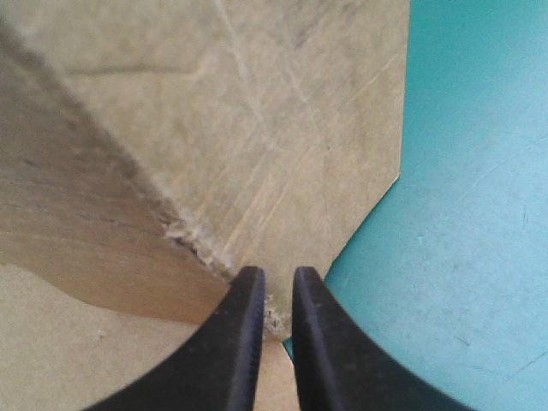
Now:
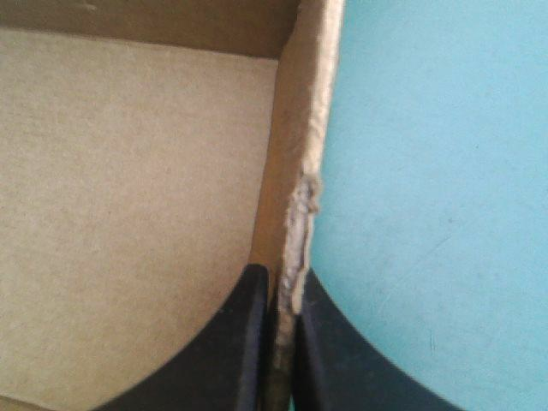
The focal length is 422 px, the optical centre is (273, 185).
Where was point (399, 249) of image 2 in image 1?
[497, 153]
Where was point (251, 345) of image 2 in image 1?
on the gripper
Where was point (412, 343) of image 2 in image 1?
[498, 229]
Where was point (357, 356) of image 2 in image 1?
on the gripper
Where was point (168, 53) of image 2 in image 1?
out of view
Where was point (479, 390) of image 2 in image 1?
out of view
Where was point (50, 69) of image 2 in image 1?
out of view
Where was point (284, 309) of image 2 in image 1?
moved
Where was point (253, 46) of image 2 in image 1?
out of view
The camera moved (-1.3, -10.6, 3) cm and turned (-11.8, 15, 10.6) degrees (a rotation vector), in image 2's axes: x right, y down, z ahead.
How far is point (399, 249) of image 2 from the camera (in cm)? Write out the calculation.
Same point in image 1: (497, 153)
Lens distortion: small
Corrected for the turn = (497, 153) rotated by (11.8, -15, -10.6) degrees = (360, 41)
Disparity in y = 41 - 249 = -208 px
Pixels from centre = 41 - 185 = -144 px
Depth = (focal length × move down - pixels from centre × move ahead) / disparity = (422 × (-10.6) - (-144) × 3) / (-208) = (-4473.2 - (-432)) / (-208) = -4041.2 / (-208) = 19.4 cm
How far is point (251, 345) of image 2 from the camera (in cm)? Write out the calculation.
Same point in image 1: it moves with the camera, so can't triangulate
Estimated depth ≈ 7.9 cm
